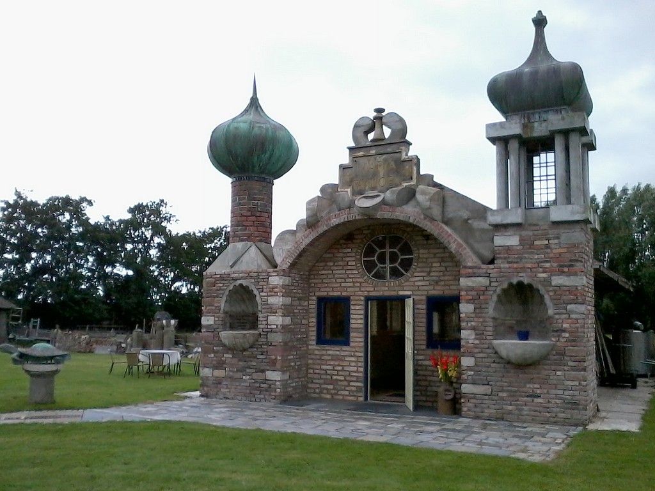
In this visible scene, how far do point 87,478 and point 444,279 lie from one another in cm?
667

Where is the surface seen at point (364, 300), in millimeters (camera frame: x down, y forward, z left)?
(989, 11547, -665)

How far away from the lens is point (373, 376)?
13438 mm

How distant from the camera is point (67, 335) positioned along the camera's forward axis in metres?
27.7

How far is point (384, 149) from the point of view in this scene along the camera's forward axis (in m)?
11.0

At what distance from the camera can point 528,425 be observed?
29.9 ft

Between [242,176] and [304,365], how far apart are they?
158 inches

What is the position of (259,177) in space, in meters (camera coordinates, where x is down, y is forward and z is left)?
(-1.39, 13.03, 1.39)

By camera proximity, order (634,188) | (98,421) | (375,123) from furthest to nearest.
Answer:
(634,188) > (375,123) > (98,421)

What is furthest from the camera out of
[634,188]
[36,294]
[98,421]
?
[36,294]

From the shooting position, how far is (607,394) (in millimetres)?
12891

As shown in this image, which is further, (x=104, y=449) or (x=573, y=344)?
(x=573, y=344)

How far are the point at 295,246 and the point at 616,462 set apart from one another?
632 cm

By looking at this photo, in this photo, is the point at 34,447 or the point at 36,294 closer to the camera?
the point at 34,447

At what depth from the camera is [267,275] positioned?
1174cm

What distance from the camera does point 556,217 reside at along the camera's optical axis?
372 inches

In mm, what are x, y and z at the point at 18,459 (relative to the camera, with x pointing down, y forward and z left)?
(2242, 6668, 3231)

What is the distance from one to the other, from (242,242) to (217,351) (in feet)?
7.20

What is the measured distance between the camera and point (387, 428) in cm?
888

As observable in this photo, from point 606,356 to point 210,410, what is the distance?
9652 mm

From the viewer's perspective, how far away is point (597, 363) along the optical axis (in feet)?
48.2

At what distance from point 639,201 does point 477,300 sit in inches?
767
